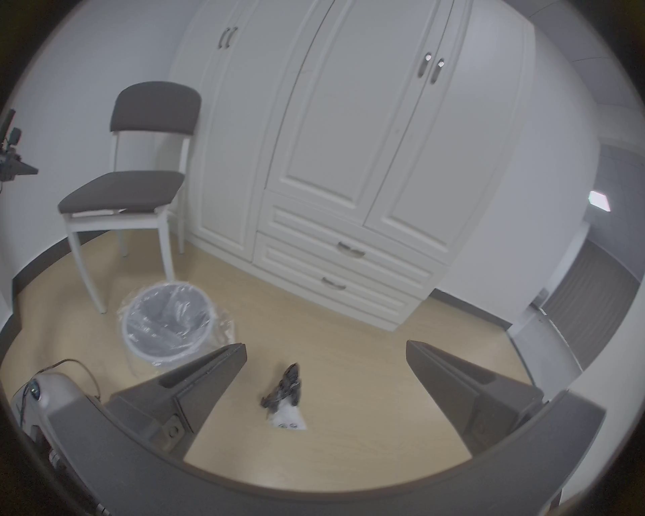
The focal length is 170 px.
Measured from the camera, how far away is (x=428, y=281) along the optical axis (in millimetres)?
656

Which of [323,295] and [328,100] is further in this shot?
[323,295]

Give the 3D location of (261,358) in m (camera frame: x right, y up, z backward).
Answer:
(-0.212, -0.349, -0.541)

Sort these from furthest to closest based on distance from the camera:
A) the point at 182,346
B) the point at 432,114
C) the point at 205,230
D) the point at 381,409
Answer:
the point at 205,230 > the point at 381,409 > the point at 432,114 > the point at 182,346

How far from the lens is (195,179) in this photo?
67.0 cm

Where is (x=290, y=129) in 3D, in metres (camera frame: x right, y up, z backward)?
(-0.110, 0.446, -0.513)

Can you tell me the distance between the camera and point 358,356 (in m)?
0.674

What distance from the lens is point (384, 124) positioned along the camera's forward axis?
45.0cm

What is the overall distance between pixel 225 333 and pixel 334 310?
0.563m

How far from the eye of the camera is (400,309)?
2.480 feet

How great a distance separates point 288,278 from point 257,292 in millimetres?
164

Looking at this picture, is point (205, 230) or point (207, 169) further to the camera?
point (205, 230)

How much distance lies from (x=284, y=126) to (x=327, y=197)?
0.978ft

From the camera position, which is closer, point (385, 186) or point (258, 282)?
point (385, 186)

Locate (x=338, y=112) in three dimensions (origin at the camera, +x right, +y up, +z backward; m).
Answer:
(0.052, 0.472, -0.460)

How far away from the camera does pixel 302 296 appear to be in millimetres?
852

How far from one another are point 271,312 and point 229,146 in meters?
0.715

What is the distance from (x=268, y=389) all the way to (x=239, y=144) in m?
0.878

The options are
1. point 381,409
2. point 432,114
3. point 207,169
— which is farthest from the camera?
point 207,169

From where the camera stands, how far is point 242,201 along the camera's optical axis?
67.5 cm

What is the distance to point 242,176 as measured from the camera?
0.625 m

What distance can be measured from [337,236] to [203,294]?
483 millimetres

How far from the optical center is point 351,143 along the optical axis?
0.501 metres
